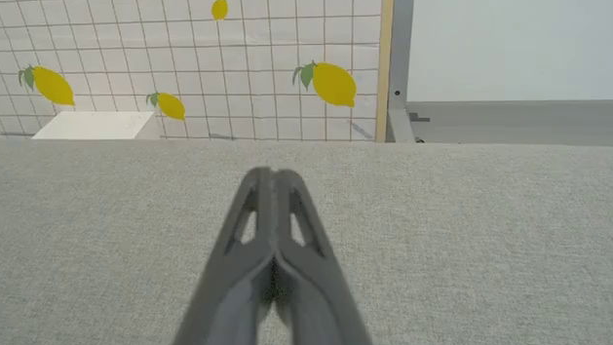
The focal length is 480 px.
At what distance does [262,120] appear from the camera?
3.168 ft

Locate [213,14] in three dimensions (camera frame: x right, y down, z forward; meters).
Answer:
(-0.169, -0.291, 0.848)

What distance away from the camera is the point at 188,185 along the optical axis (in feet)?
1.21

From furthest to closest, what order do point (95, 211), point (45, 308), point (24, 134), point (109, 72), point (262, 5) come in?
1. point (24, 134)
2. point (109, 72)
3. point (262, 5)
4. point (95, 211)
5. point (45, 308)

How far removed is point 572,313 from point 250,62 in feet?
2.39

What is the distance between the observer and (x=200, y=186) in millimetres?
370

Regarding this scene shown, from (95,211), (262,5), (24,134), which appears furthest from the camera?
(24,134)

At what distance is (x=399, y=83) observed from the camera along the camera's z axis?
106.1cm

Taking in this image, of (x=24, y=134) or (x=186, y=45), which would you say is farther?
(x=24, y=134)

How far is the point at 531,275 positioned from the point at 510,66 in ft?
2.86

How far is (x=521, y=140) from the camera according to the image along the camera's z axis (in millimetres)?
1123

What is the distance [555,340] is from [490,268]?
0.05 metres

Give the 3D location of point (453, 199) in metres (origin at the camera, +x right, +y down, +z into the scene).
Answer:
(0.104, 0.018, 0.355)

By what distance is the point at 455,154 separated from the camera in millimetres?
412

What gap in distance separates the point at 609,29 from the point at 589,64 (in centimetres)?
7.8

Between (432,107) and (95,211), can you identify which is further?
(432,107)

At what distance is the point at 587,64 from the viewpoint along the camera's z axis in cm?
104.3

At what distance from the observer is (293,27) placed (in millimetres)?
849

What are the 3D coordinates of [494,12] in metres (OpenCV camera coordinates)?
(0.381, -0.327, 0.993)

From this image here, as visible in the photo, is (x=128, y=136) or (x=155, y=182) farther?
(x=128, y=136)

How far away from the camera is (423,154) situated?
0.41 meters

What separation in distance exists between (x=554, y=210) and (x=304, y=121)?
2.121ft

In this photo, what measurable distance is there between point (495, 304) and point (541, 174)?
0.15 meters
